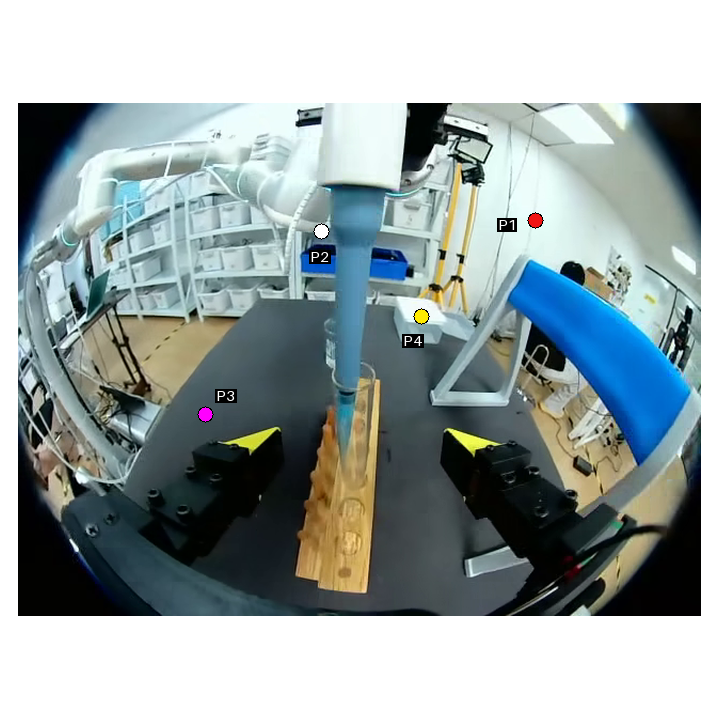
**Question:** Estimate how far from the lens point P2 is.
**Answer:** 201.3 centimeters.

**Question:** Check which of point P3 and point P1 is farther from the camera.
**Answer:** Point P1.

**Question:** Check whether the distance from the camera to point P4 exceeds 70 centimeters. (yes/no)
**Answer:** No.

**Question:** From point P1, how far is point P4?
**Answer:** 263.6 centimeters.

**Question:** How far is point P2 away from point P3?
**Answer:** 217.3 centimeters.

